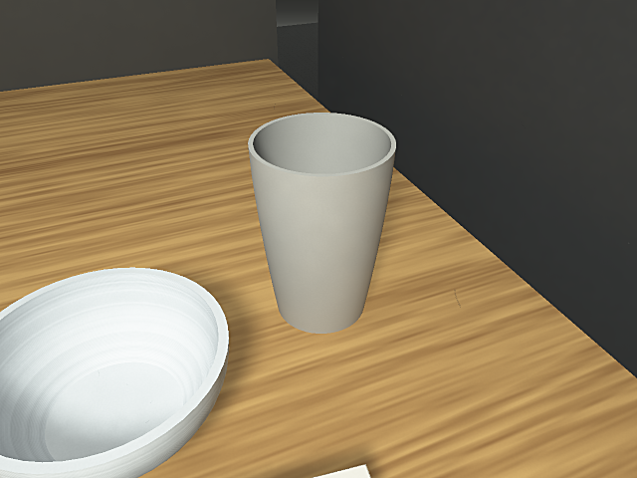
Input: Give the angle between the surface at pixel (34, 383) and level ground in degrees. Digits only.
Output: 51
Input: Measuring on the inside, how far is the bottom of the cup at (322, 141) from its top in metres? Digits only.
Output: 0.093
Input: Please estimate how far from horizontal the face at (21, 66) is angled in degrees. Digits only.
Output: 90
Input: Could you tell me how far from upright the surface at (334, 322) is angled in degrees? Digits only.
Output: 8
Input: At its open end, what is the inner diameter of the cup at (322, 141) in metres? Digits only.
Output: 0.062
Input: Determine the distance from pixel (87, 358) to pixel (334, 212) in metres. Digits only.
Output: 0.136
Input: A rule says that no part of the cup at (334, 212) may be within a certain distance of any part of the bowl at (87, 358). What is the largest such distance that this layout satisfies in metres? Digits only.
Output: 0.035
